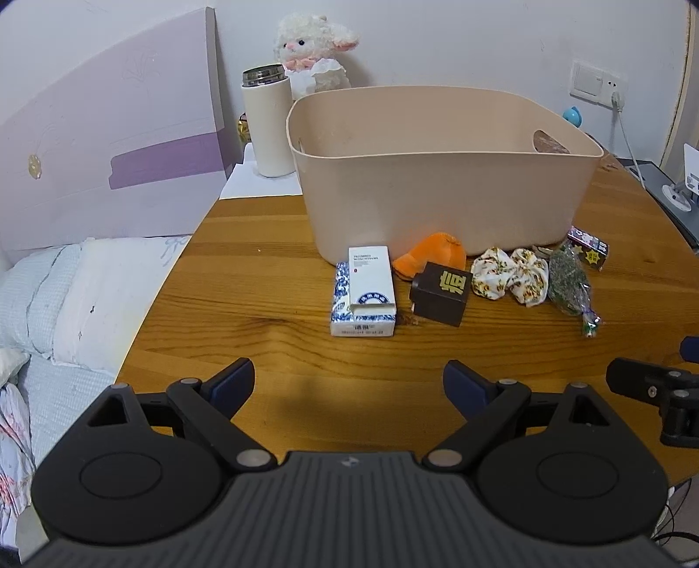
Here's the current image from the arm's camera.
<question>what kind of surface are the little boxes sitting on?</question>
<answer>a brown wooden table</answer>
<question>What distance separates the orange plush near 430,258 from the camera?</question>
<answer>~25.4 centimetres</answer>
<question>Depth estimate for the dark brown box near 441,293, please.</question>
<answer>~23.3 centimetres</answer>
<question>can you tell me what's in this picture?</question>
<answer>a robot gripper faces a table with a large beige bin, some small boxes, an orange item, a patterned scrunchie-like thing and a white bottle, with a fluffy white plush toy behind and a bed off to the left.</answer>
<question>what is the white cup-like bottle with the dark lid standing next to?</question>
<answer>the big beige bin</answer>
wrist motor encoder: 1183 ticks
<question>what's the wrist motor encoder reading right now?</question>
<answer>1183 ticks</answer>
